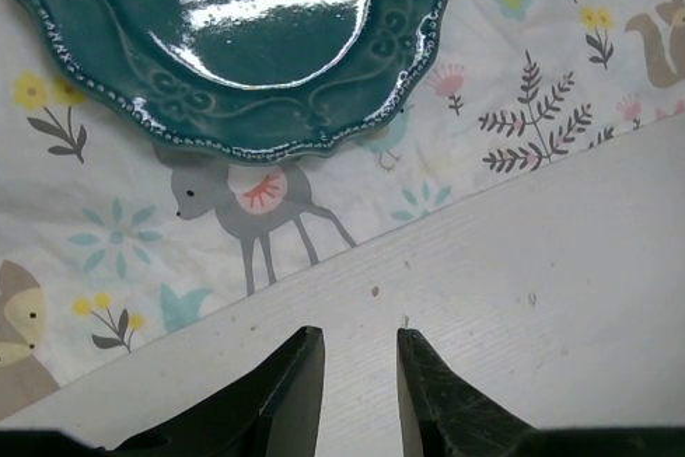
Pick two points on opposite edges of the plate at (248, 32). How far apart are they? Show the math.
Real size: about 17.8 cm
Edges: (49, 48), (436, 48)
Size in the image = 436 - 49 = 387 px
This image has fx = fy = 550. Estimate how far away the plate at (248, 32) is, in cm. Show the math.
Depth = focal length * real size / size in the image = 550 * 17.8 / 387 = 25.3 cm
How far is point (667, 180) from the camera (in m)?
0.38
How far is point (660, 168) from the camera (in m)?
0.38
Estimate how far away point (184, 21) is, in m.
0.25
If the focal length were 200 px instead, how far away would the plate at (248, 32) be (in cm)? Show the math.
Depth = focal length * real size / size in the image = 200 * 17.8 / 387 = 9.2 cm
